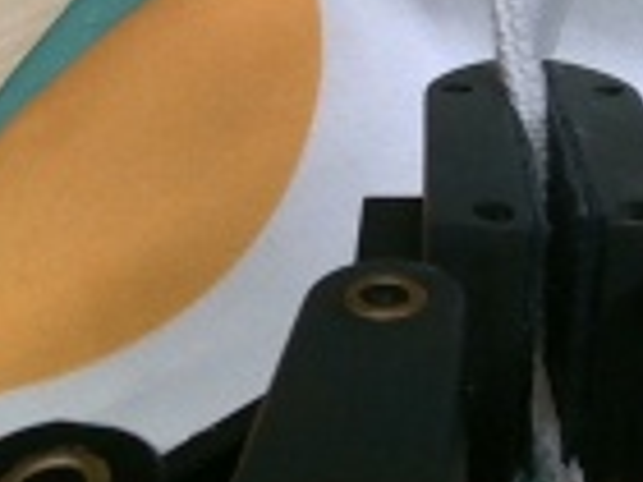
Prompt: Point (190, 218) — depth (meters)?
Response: 0.165 m

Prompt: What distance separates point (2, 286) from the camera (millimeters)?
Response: 161 mm

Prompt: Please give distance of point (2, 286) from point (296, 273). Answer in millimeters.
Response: 44 mm

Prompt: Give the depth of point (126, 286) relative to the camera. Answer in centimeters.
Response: 16.3 cm

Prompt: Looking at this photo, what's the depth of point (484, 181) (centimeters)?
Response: 9.0 cm

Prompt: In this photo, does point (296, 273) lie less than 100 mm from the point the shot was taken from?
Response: no

